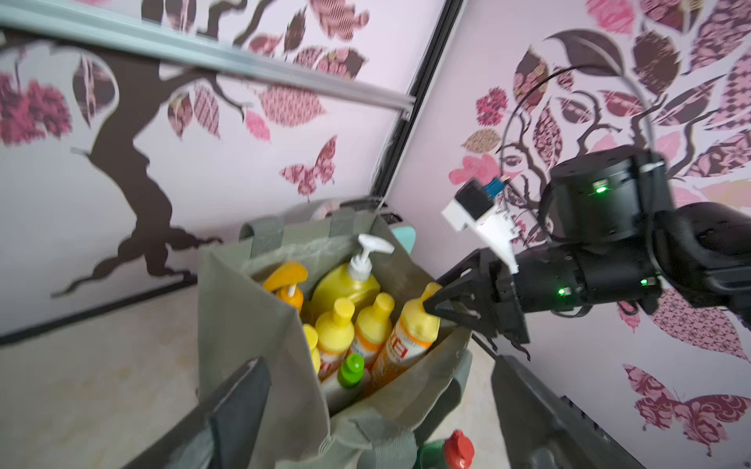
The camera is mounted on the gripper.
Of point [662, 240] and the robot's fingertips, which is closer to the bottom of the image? The robot's fingertips are nearer the bottom of the image than point [662, 240].
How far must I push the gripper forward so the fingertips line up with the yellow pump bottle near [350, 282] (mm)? 257 mm from the fingertips.
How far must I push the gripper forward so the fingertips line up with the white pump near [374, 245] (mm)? 263 mm from the fingertips.
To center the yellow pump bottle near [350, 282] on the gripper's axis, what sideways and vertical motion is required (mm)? It's 43 mm to the left and 165 mm down in the gripper's frame.
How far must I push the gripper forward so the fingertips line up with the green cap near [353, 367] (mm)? 156 mm from the fingertips.
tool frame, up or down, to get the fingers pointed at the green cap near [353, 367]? In the end effector's frame, pointing straight at the green cap near [353, 367] requires the gripper to move down.
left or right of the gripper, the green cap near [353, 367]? I'd say left.
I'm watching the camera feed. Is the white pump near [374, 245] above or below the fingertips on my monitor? The white pump near [374, 245] appears above the fingertips in the picture.
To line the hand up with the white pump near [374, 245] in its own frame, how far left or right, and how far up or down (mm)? In gripper coordinates, pointing the fingers straight at the white pump near [374, 245] calls for a shift of 6 mm to the left and 107 mm down.
